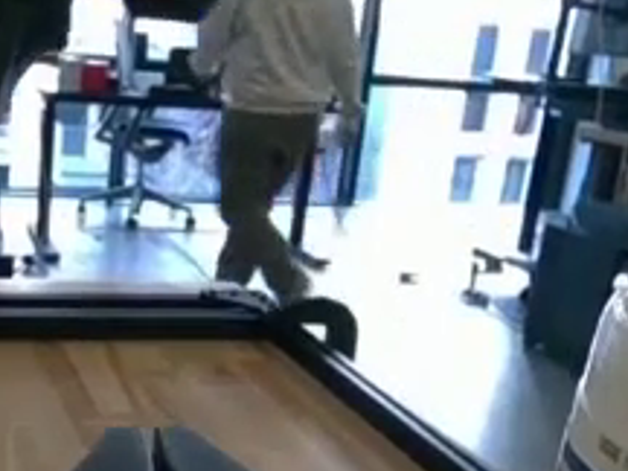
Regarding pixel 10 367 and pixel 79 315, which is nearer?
pixel 10 367

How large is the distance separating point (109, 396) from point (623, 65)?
12.984 feet

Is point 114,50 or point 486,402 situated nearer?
point 486,402

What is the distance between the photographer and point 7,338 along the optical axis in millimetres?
727

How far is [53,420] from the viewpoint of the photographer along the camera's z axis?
1.949 ft

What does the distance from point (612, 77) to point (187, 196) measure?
1875 mm

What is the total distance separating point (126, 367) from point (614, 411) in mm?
568

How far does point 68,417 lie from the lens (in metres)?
0.60

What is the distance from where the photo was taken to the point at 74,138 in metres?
4.44

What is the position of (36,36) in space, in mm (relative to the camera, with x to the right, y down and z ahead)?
(-112, -81, 375)

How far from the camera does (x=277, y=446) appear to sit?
2.013 ft

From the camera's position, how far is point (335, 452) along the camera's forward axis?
624 mm

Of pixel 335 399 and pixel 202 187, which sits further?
pixel 202 187

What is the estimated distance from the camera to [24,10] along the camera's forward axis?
36.2 cm

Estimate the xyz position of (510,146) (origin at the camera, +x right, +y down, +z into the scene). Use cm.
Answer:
(98.1, -45.4, 544.3)

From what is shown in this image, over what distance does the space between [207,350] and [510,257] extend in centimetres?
365.4

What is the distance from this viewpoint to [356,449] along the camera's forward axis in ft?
2.08

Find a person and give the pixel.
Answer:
(277, 77)
